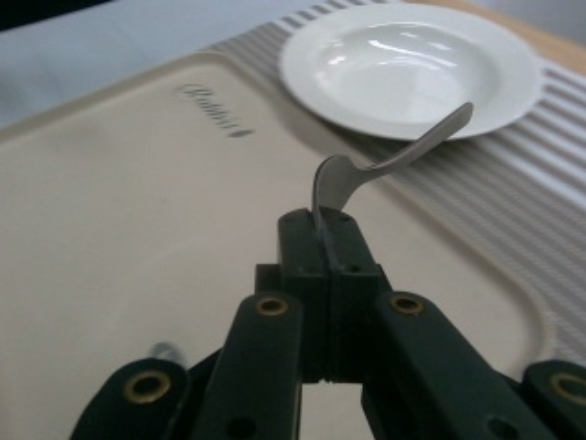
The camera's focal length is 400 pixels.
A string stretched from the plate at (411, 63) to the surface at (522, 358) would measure 11 inches.
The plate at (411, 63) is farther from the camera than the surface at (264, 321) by 12 inches.
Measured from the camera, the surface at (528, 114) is 13 inches away.
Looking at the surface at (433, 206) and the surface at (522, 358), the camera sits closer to the surface at (522, 358).
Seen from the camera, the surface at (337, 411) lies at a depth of 8 inches.
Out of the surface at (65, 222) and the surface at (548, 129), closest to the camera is the surface at (65, 222).
